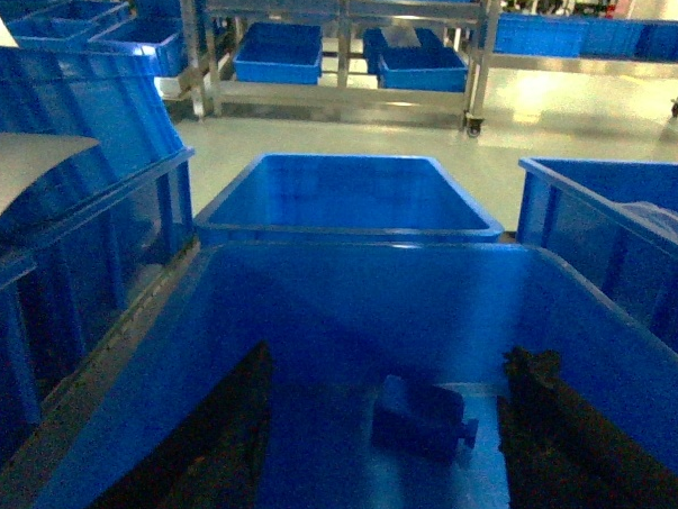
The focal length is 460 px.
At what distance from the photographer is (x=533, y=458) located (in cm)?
7.8

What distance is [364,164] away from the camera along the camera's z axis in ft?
2.737

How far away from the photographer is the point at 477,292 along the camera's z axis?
0.433 metres

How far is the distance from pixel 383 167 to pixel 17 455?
66.0cm

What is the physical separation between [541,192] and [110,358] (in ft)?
2.249

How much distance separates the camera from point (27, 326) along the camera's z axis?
1.428ft

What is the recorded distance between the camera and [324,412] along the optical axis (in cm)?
43.8

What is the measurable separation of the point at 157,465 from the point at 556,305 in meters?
0.379

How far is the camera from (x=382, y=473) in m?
0.377

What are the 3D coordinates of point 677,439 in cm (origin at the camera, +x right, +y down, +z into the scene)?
(19.2, 10.6, 24.8)

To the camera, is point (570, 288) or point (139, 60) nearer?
point (570, 288)

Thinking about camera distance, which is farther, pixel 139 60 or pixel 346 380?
pixel 139 60

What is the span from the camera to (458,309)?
440mm

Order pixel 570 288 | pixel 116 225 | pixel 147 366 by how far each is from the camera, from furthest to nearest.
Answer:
pixel 116 225
pixel 570 288
pixel 147 366

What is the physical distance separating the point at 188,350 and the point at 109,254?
0.306 m

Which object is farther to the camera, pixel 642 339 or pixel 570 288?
pixel 570 288

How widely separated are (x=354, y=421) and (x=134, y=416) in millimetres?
245

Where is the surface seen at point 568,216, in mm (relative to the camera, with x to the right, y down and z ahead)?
(347, -58, 671)

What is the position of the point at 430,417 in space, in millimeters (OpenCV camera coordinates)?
(77, 138, 378)

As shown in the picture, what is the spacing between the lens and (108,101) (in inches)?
24.04

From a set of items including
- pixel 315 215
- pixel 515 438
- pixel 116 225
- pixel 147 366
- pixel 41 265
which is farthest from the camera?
pixel 315 215

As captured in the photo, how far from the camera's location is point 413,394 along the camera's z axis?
1.306ft
